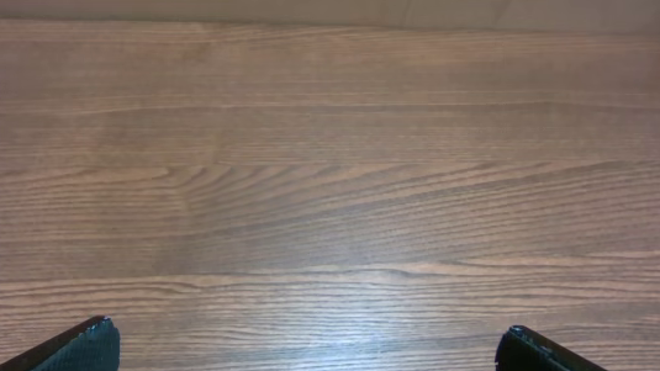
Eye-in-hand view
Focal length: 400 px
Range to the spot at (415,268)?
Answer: Depth: 392 mm.
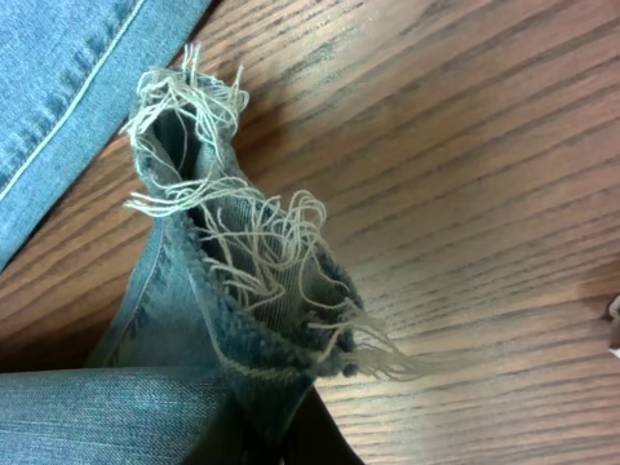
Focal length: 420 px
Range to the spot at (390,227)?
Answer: Depth: 168 mm.
